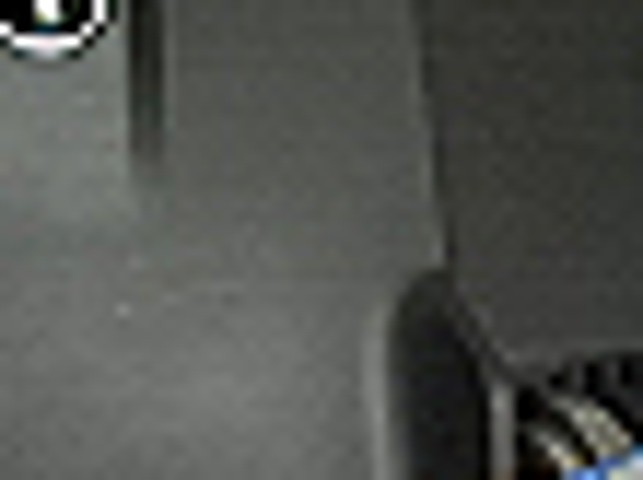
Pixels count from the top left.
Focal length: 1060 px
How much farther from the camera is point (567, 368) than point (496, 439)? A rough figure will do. 91 mm behind.
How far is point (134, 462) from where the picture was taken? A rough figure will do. 436 mm from the camera.
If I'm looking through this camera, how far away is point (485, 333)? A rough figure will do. Roughly 502 mm.
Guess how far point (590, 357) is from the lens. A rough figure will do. 519 mm, roughly.
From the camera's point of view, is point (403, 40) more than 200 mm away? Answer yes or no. yes
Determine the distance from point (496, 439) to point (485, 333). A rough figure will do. The distance is about 89 mm.
